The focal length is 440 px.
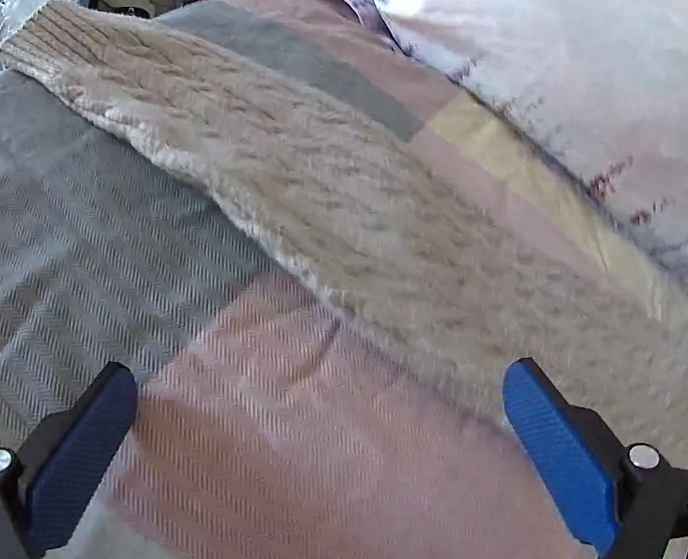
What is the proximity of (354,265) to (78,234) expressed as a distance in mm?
92

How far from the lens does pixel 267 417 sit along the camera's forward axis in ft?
0.39

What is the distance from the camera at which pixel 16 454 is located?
0.06 metres

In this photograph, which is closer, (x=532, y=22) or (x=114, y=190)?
(x=114, y=190)

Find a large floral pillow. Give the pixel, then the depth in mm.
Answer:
(650, 25), 174 mm

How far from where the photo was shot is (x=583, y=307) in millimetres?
201

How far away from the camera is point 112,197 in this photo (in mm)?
129

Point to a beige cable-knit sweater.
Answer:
(311, 184)

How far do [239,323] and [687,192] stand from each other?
283mm

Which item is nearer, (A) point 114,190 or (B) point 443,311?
(A) point 114,190

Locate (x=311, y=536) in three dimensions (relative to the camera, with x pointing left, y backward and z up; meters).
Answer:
(0.008, -0.104, -0.069)

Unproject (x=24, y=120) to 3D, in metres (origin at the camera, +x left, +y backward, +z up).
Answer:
(0.119, -0.126, 0.057)

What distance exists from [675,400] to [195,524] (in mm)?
255

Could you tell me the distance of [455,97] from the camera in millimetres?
263

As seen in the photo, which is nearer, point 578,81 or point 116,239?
point 116,239

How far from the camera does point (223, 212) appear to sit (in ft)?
0.47

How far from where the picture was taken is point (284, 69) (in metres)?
0.20

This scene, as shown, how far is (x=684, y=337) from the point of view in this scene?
0.790ft

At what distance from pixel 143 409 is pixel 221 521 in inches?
1.39
